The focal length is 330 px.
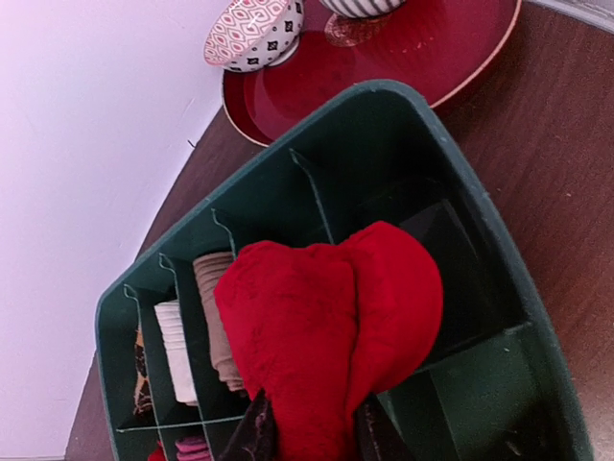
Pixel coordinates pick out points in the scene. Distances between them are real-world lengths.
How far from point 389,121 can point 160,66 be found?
0.919 feet

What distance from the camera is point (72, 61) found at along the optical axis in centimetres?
23.4

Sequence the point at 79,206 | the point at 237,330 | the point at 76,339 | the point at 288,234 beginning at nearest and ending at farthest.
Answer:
the point at 237,330
the point at 288,234
the point at 79,206
the point at 76,339

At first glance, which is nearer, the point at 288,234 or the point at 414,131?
the point at 414,131

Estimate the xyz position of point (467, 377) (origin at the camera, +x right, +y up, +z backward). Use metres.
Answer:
(0.085, -0.082, -0.151)

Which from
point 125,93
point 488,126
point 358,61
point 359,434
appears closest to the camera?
point 359,434

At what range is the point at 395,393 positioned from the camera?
0.120 m

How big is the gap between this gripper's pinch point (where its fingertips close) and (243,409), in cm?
11.6

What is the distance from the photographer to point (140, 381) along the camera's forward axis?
228mm

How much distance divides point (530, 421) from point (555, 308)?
62 millimetres

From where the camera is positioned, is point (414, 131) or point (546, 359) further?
point (414, 131)

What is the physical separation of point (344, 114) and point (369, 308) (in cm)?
9.6

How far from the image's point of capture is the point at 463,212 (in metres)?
0.172

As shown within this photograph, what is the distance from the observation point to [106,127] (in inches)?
11.71

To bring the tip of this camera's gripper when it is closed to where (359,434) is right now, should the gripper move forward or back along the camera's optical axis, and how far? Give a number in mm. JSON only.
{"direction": "back", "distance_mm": 28}

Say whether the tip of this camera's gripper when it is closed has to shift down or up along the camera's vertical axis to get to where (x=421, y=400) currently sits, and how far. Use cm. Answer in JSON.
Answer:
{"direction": "down", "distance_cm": 2.9}

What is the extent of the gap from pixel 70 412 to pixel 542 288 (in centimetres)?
75.5

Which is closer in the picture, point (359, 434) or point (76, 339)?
point (359, 434)

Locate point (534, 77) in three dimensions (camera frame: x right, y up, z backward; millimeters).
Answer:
(147, 100, -164)

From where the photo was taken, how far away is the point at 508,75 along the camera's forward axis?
175mm

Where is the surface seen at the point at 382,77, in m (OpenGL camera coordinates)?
(0.055, 0.118, -0.232)

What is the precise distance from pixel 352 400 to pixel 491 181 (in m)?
0.155

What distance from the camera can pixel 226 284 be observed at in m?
0.103

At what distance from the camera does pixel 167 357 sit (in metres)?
0.221

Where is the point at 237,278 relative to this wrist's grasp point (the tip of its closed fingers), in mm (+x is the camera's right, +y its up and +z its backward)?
(-25, 39, -8)

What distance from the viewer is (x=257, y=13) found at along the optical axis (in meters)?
0.303

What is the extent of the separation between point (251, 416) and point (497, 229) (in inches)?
3.46
